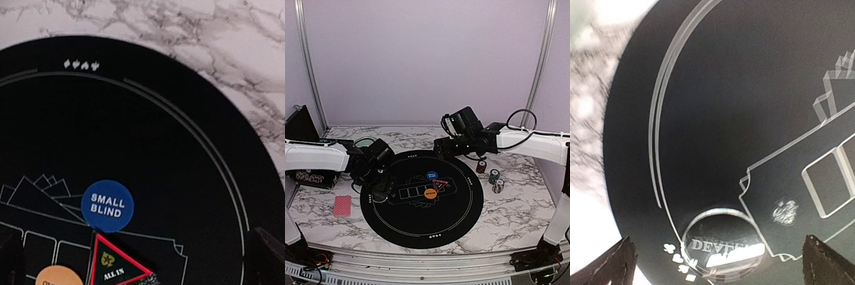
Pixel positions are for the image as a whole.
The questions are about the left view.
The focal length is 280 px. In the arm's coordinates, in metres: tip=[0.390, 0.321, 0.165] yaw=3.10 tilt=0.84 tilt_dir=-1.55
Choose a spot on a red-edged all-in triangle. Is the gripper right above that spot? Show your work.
Red-edged all-in triangle: at (113, 267)
Going straight down, the gripper lands at: (146, 229)
Gap right in the image ~ -0.030 m
Gap up in the image ~ -0.036 m
Image right, in the arm's axes = (cos(yaw), sin(yaw)) = (cos(3.10), sin(3.10)) = (-0.999, 0.042)
Image up, in the arm's axes = (-sin(yaw), cos(yaw)) = (-0.042, -0.999)
Move = gap right * image right + gap up * image up = -0.030 * (-0.999, 0.042) + (-0.036) * (-0.042, -0.999) = (0.031, 0.035) m
New position = tip + move = (0.390, 0.321) + (0.031, 0.035) = (0.421, 0.356) m
Length of the move = sqrt(0.031**2 + 0.035**2) = 0.047 m
Lined up (within 0.02 m)? 0.047 >= 0.02, so no
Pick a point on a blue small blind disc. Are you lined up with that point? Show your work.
Blue small blind disc: at (108, 205)
Going straight down, the gripper lands at: (146, 229)
Gap right in the image ~ -0.035 m
Gap up in the image ~ 0.023 m
Image right, in the arm's axes = (cos(yaw), sin(yaw)) = (cos(3.10), sin(3.10)) = (-0.999, 0.042)
Image up, in the arm's axes = (-sin(yaw), cos(yaw)) = (-0.042, -0.999)
Move = gap right * image right + gap up * image up = -0.035 * (-0.999, 0.042) + 0.023 * (-0.042, -0.999) = (0.034, -0.024) m
New position = tip + move = (0.390, 0.321) + (0.034, -0.024) = (0.424, 0.297) m
Length of the move = sqrt(0.034**2 + (-0.024)**2) = 0.042 m
Lined up (within 0.02 m)? 0.042 >= 0.02, so no
